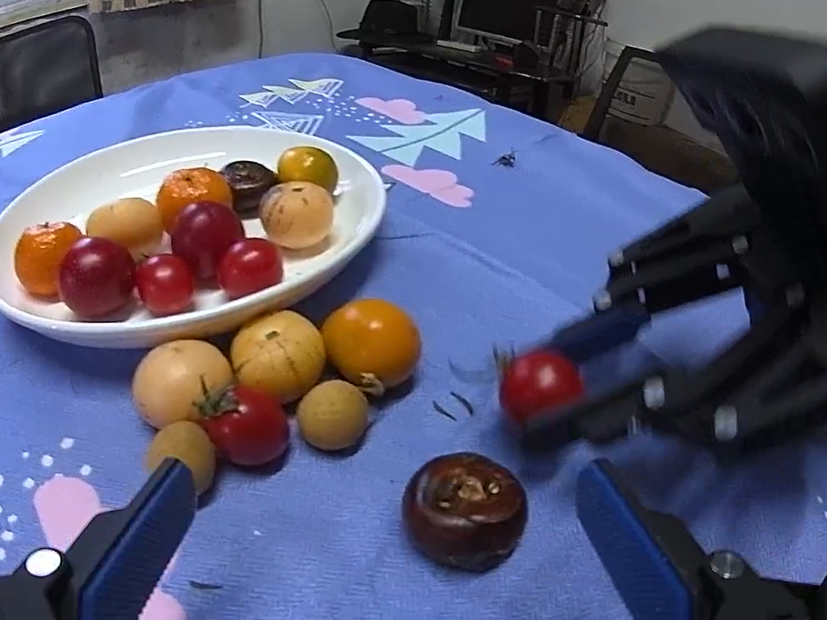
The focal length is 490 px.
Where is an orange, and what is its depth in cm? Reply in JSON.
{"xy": [370, 342], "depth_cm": 19.4}
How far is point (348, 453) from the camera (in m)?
0.184
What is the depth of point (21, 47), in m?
0.751
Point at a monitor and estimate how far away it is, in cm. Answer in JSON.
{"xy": [504, 5], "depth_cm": 147.3}
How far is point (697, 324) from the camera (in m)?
0.259
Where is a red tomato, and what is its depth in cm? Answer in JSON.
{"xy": [247, 425], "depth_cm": 16.3}
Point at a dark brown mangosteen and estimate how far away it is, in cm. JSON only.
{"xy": [464, 521], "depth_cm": 14.2}
